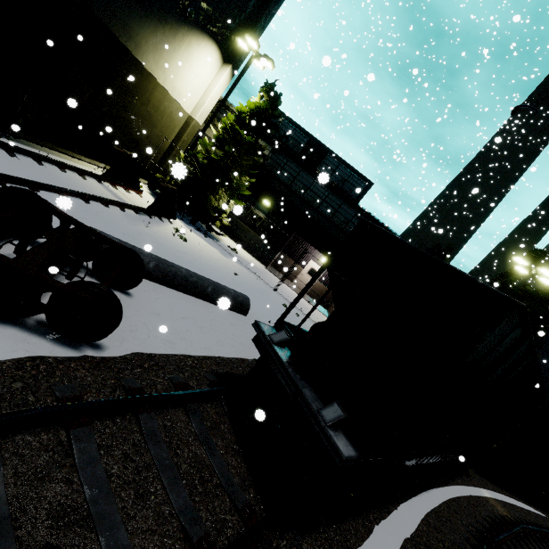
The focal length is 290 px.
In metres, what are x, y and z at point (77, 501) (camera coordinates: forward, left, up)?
(2.79, 1.93, -2.23)

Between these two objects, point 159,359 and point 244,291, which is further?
point 244,291

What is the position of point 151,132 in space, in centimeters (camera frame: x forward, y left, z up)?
(1620, 699, 802)

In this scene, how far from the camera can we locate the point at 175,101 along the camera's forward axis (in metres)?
16.1

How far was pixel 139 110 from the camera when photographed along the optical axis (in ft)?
47.6

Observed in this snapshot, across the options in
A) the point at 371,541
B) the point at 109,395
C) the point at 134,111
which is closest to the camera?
the point at 109,395

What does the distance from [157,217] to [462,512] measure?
50.7 feet

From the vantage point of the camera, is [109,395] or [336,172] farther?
[336,172]

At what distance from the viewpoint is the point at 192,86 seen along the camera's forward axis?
54.2 ft

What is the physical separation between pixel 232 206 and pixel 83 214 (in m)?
10.9

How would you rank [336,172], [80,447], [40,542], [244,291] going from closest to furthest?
[40,542] < [80,447] < [244,291] < [336,172]

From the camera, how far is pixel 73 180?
9.99 m

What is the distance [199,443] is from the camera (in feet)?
14.1

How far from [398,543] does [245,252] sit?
1785cm

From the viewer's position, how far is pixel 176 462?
380 centimetres

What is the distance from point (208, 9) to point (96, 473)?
18.6 metres

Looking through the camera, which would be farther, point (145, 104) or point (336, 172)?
point (336, 172)

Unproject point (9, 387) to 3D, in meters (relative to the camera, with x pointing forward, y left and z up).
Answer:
(3.26, 3.03, -1.29)

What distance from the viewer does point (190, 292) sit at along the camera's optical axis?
28.4ft

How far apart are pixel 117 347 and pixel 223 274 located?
26.5ft

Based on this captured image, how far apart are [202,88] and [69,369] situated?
1844 centimetres

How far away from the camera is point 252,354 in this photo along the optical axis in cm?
819

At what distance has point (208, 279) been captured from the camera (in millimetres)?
9333
